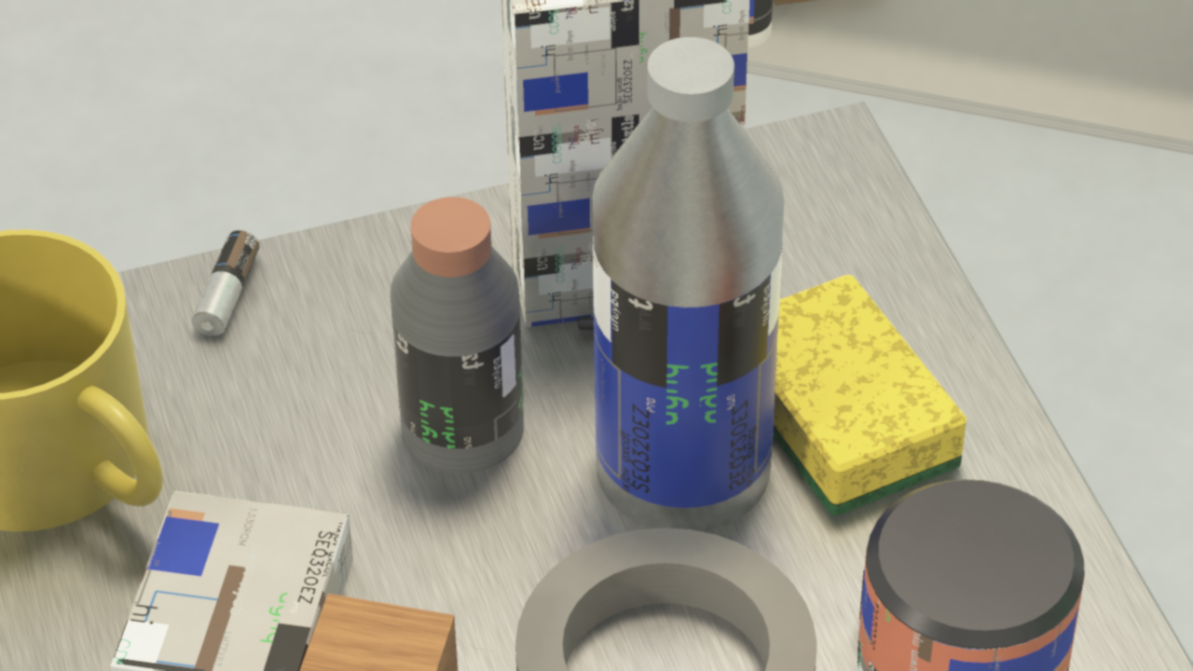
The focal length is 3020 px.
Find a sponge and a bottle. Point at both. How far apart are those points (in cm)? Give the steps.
Sponge: pixel (857, 400), depth ≈ 118.1 cm
Bottle: pixel (457, 341), depth ≈ 114.0 cm
Offset in the image plane ≈ 15.7 cm
Depth offset = 118.1 - 114.0 = 4.1 cm
Total distance = sqrt(offset in the image plane^2 + depth offset^2) = sqrt(15.7^2 + 4.1^2) = 16.2 cm
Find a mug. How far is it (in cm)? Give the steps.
Position in the image: (78, 412)
Edges: (81, 241), (81, 517)
Size in pixels = 517 - 241 = 276 px
Actual size ≈ 10.8 cm
Distance = focal length * actual size / size in pixels = 3020 * 10.8 / 276 = 118.2 cm
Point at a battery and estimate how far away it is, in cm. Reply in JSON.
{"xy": [226, 283], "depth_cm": 125.0}
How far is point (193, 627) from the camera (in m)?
1.105
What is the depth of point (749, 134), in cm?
133.1
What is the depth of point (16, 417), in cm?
112.9
